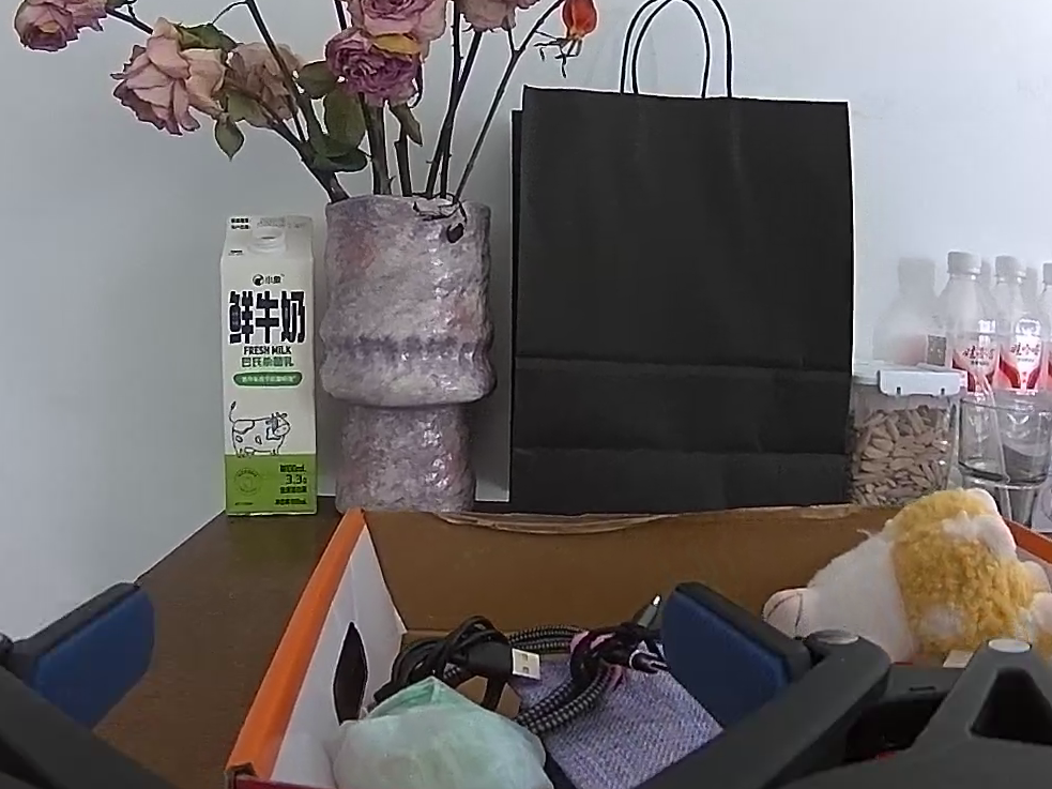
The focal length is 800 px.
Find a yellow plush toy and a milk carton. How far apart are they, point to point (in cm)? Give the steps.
Yellow plush toy: pixel (936, 582), depth ≈ 25.4 cm
Milk carton: pixel (264, 263), depth ≈ 59.9 cm
Difference in the image plane ≈ 35.8 cm
Depth difference = 59.9 - 25.4 = 34.5 cm
Straight-line distance = sqrt(difference in the image plane^2 + depth difference^2) = sqrt(35.8^2 + 34.5^2) = 49.7 cm
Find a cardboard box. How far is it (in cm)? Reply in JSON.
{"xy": [390, 573], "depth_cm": 38.2}
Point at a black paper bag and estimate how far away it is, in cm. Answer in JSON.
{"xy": [681, 234], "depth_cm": 54.9}
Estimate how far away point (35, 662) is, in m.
0.099
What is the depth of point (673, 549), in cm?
37.1
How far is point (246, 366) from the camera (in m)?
0.603
